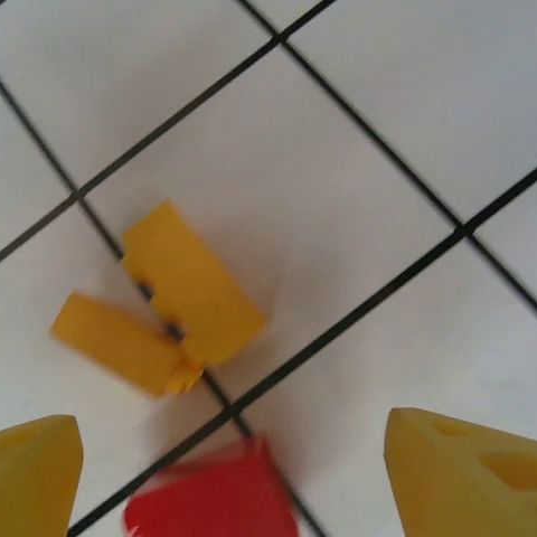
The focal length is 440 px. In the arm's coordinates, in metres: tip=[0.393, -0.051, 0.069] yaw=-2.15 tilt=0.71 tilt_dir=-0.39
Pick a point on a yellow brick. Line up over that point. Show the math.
Yellow brick: pixel (101, 330)
Where the gripper would land: (257, 413)
Error right in the image ≈ -0.042 m
Error up in the image ≈ 0.026 m
Image right, in the arm's axes = (cos(yaw), sin(yaw)) = (cos(-2.15), sin(-2.15)) = (-0.547, -0.837)
Image up, in the arm's axes = (-sin(yaw), cos(yaw)) = (0.837, -0.547)
Move = error right · image right + error up · image up = -0.042 · (-0.547, -0.837) + 0.026 · (0.837, -0.547) = (0.045, 0.021) m
Target = tip + move = (0.393, -0.051) + (0.045, 0.021) = (0.438, -0.030) m
Length of the move = √(0.045² + 0.021²) = 0.050 m
Already lined up (within 0.02 m)? 0.050 ≥ 0.02, so no
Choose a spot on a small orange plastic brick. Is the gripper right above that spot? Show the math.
Small orange plastic brick: pixel (197, 297)
Where the gripper would land: (257, 413)
Error right in the image ≈ -0.013 m
Error up in the image ≈ 0.035 m
Image right, in the arm's axes = (cos(yaw), sin(yaw)) = (cos(-2.15), sin(-2.15)) = (-0.547, -0.837)
Image up, in the arm's axes = (-sin(yaw), cos(yaw)) = (0.837, -0.547)
Move = error right · image right + error up · image up = -0.013 · (-0.547, -0.837) + 0.035 · (0.837, -0.547) = (0.036, -0.008) m
Target = tip + move = (0.393, -0.051) + (0.036, -0.008) = (0.429, -0.059) m
Length of the move = √(0.036² + (-0.008)²) = 0.037 m
Lined up (within 0.02 m)? 0.037 ≥ 0.02, so no
